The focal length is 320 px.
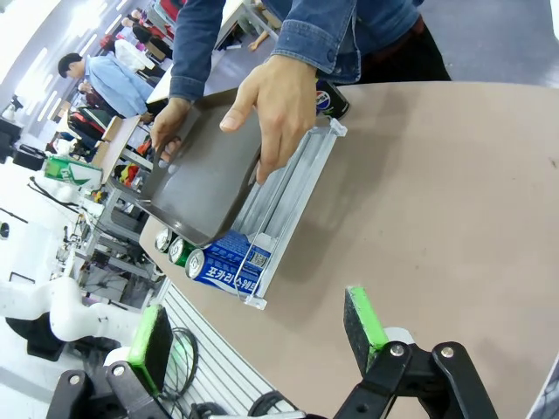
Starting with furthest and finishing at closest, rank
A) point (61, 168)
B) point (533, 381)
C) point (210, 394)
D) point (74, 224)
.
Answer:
point (74, 224) > point (210, 394) > point (61, 168) > point (533, 381)

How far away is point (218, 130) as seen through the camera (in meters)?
0.590

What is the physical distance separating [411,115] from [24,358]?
11.961 feet

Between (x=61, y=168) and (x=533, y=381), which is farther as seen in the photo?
(x=61, y=168)

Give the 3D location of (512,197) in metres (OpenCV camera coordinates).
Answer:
(0.304, -0.028, 0.341)

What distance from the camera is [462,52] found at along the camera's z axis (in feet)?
4.908

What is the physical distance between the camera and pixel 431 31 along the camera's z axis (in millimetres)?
1727

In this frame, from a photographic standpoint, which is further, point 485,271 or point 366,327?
point 485,271

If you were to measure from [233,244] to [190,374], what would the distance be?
0.536m

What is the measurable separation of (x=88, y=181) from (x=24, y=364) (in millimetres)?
3054

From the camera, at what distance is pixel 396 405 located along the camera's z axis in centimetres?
33.5

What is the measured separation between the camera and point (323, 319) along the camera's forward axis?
18.29 inches

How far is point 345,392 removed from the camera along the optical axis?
389 millimetres

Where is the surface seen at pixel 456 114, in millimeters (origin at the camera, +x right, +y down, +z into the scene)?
(285, -170, 445)

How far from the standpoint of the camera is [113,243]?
272.3cm

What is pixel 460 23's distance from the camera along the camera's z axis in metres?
1.570

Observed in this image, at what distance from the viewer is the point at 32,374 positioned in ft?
7.024

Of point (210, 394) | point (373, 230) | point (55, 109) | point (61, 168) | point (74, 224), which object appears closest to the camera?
point (373, 230)

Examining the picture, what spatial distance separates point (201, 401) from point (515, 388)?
2.517 ft

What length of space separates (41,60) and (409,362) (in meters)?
5.500

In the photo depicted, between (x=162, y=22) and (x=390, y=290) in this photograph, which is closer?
(x=390, y=290)

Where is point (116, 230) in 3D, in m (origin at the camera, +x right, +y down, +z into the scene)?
(-1.395, 0.092, 2.450)

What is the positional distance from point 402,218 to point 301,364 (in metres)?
0.268
